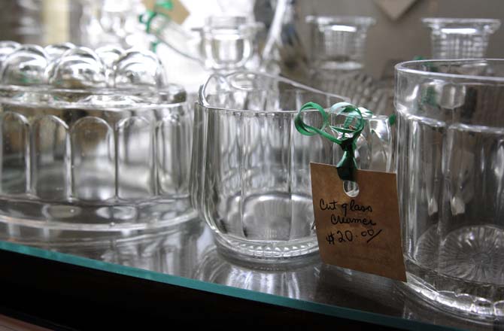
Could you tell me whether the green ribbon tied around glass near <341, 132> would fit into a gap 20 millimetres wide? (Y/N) N
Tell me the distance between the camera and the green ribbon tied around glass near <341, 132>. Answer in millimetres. 407
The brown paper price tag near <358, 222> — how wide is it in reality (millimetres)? 39
